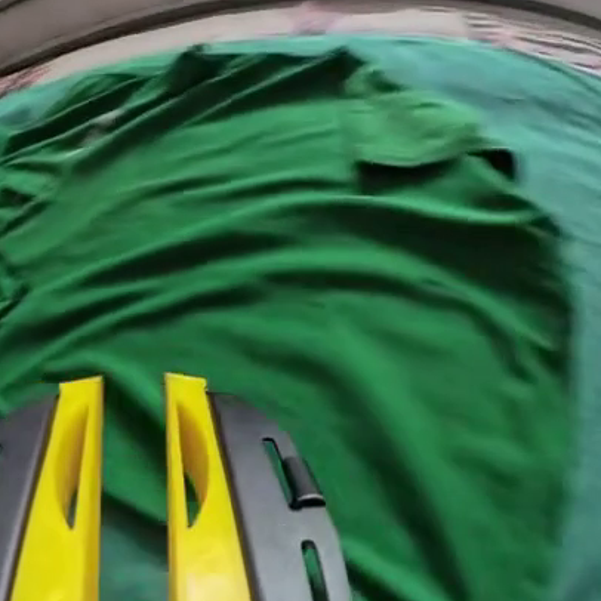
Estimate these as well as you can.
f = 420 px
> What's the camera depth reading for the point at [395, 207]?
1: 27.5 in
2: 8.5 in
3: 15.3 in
3
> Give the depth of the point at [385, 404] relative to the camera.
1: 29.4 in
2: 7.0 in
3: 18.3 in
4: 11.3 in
4
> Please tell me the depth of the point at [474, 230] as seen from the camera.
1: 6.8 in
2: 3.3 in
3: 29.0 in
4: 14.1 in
4
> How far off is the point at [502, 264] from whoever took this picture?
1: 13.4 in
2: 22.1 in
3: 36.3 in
1
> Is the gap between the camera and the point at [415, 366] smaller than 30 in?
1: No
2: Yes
2
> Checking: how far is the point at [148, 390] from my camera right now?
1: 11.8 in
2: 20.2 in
1
